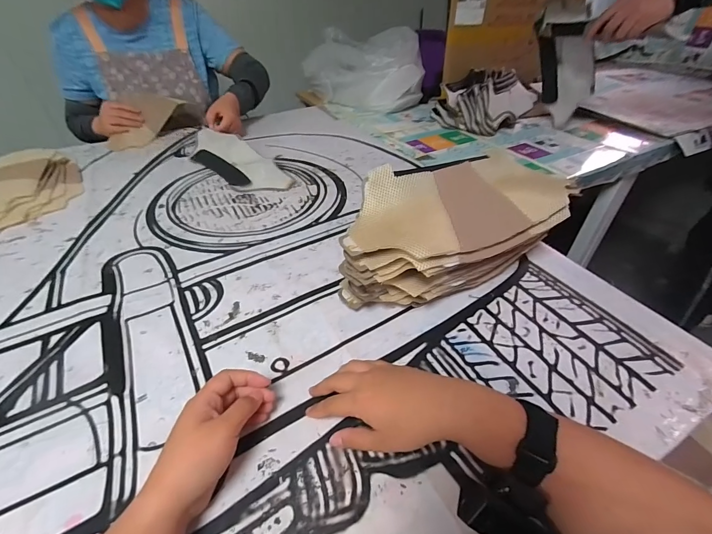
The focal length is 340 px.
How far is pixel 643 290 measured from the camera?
141.9 cm

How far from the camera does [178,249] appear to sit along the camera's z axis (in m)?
0.58

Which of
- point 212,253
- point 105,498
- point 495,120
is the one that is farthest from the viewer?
point 495,120

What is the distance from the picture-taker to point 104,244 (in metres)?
0.60

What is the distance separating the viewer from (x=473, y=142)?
38.19 inches

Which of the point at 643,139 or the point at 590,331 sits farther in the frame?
the point at 643,139

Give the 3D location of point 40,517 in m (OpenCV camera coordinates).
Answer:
(-0.273, 0.216, 0.298)

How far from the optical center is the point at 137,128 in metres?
0.97

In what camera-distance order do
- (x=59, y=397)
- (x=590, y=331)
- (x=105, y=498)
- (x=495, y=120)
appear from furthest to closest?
(x=495, y=120) → (x=590, y=331) → (x=59, y=397) → (x=105, y=498)

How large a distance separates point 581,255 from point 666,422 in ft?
3.46

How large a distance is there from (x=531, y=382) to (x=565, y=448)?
0.442ft

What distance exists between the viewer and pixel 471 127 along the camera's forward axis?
103.3cm

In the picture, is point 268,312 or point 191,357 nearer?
point 191,357

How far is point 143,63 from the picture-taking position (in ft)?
3.53

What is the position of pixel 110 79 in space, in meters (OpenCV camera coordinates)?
(-0.761, -0.581, 1.068)

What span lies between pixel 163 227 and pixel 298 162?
35.2 cm

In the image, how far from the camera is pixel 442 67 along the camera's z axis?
1280 mm

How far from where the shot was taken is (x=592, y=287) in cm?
50.4

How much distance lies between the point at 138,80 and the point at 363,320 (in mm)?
1157

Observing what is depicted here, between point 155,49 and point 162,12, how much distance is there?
134 millimetres

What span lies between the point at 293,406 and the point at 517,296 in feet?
1.11

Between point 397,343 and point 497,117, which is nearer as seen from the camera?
point 397,343

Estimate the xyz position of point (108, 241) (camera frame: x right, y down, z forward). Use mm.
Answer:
(-436, -44, 607)
